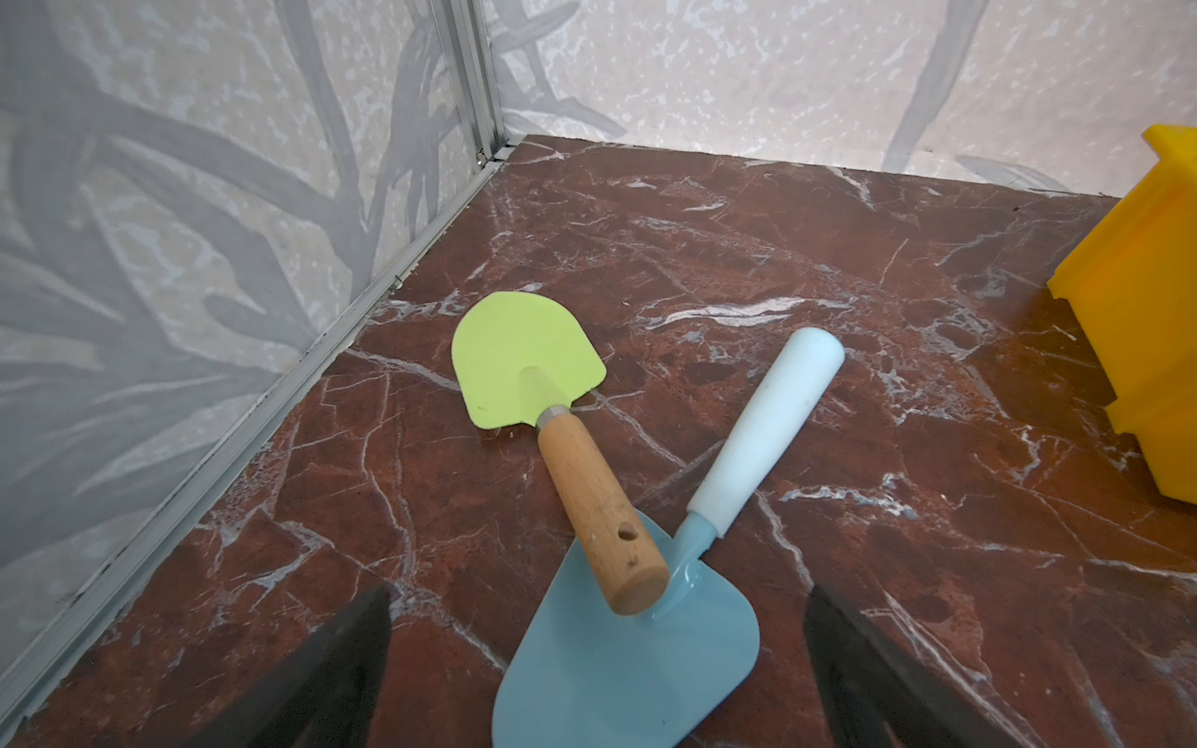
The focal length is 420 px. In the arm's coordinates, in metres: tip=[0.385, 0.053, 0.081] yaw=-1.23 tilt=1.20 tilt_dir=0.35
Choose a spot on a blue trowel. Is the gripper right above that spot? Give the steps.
Blue trowel: at (629, 654)
Spot straight below the gripper: (602, 655)
Error right in the picture ~ 0.010 m
Error up in the picture ~ 0.001 m
Picture right, in the arm's axes = (cos(yaw), sin(yaw)) = (cos(-1.23), sin(-1.23)) = (0.334, -0.942)
Picture up, in the arm's axes = (-sin(yaw), cos(yaw)) = (0.942, 0.334)
Move = error right * picture right + error up * picture up = 0.010 * (0.334, -0.942) + 0.001 * (0.942, 0.334) = (0.004, -0.009) m
Goal = tip + move = (0.385, 0.053) + (0.004, -0.009) = (0.389, 0.044) m
Distance to move = sqrt(0.004**2 + (-0.009)**2) = 0.010 m
Lined up (within 0.02 m)? 0.010 < 0.02, so yes
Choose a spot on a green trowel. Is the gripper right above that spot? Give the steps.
Green trowel: at (528, 360)
Spot straight below the gripper: (602, 655)
Error right in the picture ~ -0.037 m
Error up in the picture ~ 0.129 m
Picture right, in the arm's axes = (cos(yaw), sin(yaw)) = (cos(-1.23), sin(-1.23)) = (0.334, -0.942)
Picture up, in the arm's axes = (-sin(yaw), cos(yaw)) = (0.942, 0.334)
Move = error right * picture right + error up * picture up = -0.037 * (0.334, -0.942) + 0.129 * (0.942, 0.334) = (0.109, 0.078) m
Goal = tip + move = (0.385, 0.053) + (0.109, 0.078) = (0.494, 0.131) m
Distance to move = sqrt(0.109**2 + 0.078**2) = 0.134 m
Lined up (within 0.02 m)? 0.134 >= 0.02, so no
